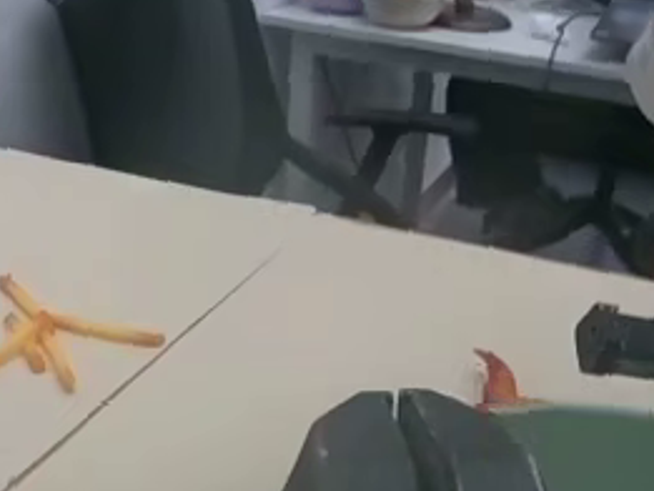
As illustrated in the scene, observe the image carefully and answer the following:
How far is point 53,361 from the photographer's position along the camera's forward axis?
54.6cm

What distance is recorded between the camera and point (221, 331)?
599 mm

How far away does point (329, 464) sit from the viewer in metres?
0.073

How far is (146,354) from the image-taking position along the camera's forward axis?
1.854 feet

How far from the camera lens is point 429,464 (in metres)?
0.074

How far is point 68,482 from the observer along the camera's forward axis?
44.7 centimetres
